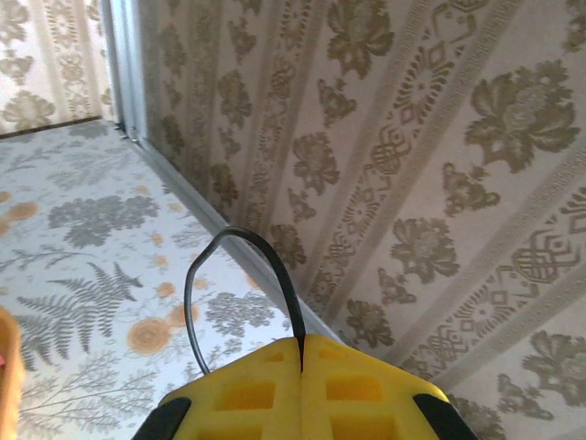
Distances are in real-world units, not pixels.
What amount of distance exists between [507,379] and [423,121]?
235mm

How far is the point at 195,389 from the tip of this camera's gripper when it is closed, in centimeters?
3.4

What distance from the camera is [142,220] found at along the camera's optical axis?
0.472 meters

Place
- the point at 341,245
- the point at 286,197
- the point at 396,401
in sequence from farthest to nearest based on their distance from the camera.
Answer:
1. the point at 286,197
2. the point at 341,245
3. the point at 396,401

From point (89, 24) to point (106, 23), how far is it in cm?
2.4

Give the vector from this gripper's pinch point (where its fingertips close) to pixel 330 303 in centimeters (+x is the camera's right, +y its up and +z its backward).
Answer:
(4.2, -7.1, -35.9)

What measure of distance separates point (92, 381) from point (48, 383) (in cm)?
3.5

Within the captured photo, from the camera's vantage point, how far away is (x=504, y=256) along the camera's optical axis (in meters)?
0.271

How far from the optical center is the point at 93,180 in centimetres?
50.3

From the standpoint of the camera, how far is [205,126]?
1.659 ft

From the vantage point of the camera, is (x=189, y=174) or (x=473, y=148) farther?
(x=189, y=174)

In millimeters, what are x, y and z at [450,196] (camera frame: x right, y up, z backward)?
(123, 18, -285)

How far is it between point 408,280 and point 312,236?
12.7 cm

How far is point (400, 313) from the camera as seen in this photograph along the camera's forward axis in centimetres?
37.1

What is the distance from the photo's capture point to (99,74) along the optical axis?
0.575 meters

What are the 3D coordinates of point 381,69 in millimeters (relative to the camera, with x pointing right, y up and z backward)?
(69, 121, -286)

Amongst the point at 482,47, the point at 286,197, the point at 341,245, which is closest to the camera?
the point at 482,47

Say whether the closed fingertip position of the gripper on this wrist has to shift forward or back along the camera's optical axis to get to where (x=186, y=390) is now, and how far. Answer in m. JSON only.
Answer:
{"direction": "back", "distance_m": 0.028}

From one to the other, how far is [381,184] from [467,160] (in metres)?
0.081

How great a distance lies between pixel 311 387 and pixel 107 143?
601 mm

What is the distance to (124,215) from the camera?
1.543 feet

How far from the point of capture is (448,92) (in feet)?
0.841

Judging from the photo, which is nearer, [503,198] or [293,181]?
[503,198]

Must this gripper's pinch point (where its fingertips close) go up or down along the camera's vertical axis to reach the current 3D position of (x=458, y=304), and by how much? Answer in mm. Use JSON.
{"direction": "down", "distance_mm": 40}

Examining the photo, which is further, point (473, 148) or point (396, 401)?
point (473, 148)

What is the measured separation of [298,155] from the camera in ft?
1.280

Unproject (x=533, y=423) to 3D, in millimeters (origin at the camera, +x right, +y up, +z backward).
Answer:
(207, -177, -308)
